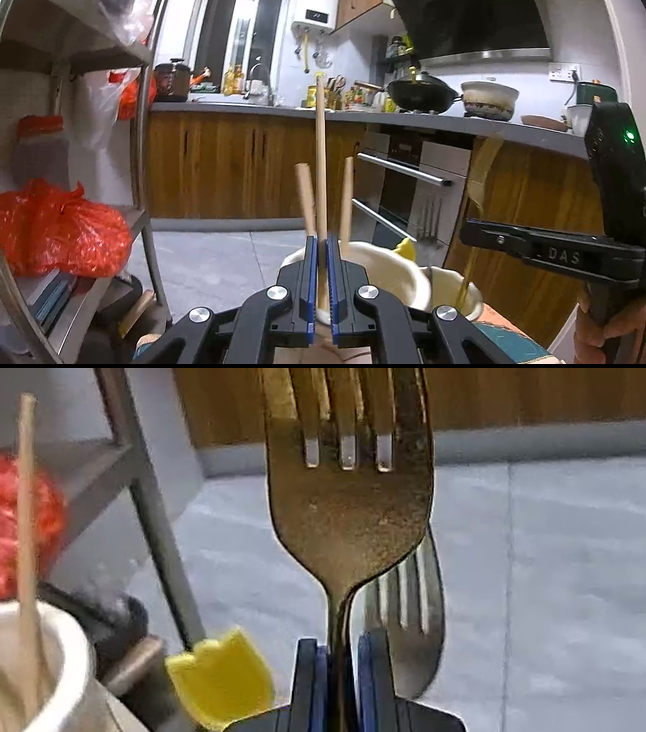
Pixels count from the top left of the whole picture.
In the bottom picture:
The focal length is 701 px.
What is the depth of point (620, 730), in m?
0.870
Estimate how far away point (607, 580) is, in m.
1.161
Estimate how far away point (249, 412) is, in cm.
166.2
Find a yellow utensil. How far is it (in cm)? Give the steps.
Position in the image: (224, 673)
Edges: (179, 703), (265, 660)
Span in pixels = sqrt((265 - 179)^2 + (703 - 660)^2) = 96 px
Actual span ≈ 2.4 cm
Distance from the camera = focal length * actual span / span in pixels = 701 * 2.4 / 96 = 17.5 cm
